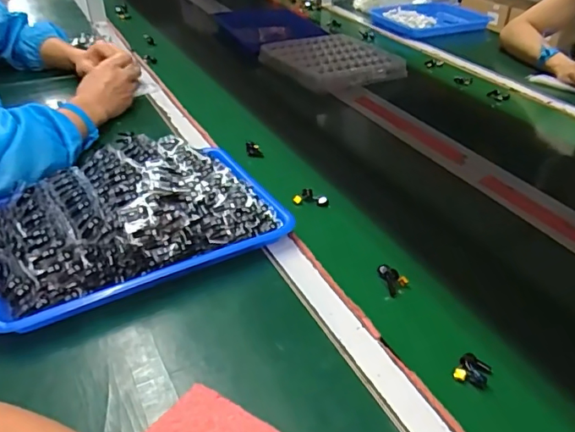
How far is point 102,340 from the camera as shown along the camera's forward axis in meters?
0.51

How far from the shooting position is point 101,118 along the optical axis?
0.87 metres

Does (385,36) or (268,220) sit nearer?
(268,220)

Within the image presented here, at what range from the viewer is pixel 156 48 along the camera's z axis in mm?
1264

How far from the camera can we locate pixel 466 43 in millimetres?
1440

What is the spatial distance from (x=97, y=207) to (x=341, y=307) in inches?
11.17

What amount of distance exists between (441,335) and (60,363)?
37.4 centimetres

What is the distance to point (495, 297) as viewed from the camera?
1.42 metres

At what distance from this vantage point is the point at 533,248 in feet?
4.51

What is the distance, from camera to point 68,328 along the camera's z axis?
52.0 cm

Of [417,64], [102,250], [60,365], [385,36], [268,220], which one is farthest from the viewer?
[385,36]

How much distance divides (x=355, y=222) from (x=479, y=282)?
3.152ft

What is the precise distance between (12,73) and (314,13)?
2.972 ft

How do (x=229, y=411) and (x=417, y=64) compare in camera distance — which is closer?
(x=229, y=411)

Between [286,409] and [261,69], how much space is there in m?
0.94

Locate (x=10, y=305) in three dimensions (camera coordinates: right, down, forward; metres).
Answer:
(-0.276, 0.089, 0.519)

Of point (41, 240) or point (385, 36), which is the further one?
point (385, 36)

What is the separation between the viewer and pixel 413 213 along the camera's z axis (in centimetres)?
156.6

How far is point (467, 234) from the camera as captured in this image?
58.34 inches

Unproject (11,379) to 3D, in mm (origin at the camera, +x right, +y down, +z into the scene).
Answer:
(-244, 145, 461)

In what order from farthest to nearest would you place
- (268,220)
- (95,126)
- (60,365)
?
(95,126)
(268,220)
(60,365)

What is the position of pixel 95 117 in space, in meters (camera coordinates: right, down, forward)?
(-0.323, -0.166, 0.863)

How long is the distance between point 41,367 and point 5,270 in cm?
12.3
